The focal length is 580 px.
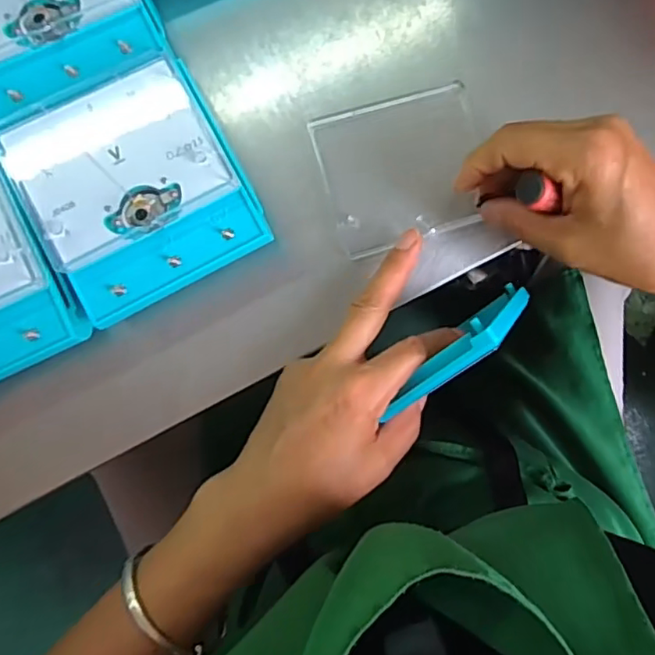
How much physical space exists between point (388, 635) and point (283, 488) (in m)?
0.077

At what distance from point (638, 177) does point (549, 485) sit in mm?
265

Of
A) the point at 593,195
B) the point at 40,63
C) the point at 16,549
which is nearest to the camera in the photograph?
the point at 593,195

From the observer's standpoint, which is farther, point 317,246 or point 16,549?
point 16,549

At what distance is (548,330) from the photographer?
57.6 cm

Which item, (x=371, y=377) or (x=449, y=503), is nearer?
(x=371, y=377)

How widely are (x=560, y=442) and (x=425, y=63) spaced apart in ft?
1.181

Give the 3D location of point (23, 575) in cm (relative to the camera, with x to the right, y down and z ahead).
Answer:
(-54.8, 45.2, 127.6)

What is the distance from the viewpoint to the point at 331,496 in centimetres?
29.4

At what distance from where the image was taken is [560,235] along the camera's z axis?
0.832 ft

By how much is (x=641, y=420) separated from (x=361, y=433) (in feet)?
3.114

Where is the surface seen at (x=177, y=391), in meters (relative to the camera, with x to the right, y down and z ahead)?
(-0.081, 0.034, 0.359)

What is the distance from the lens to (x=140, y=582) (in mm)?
312

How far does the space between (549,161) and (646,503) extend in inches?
14.30

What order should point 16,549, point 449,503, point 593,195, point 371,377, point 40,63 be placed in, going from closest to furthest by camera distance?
1. point 593,195
2. point 371,377
3. point 40,63
4. point 449,503
5. point 16,549

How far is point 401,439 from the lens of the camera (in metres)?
0.319

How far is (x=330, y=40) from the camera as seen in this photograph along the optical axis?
338 millimetres

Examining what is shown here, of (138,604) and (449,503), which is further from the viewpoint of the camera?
(449,503)

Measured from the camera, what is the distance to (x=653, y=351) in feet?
3.397

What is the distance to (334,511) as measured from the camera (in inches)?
11.85

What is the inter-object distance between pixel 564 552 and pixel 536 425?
0.947ft

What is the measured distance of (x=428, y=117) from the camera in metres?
0.328

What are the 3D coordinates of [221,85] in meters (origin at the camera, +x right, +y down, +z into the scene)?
(-0.060, -0.144, 0.342)
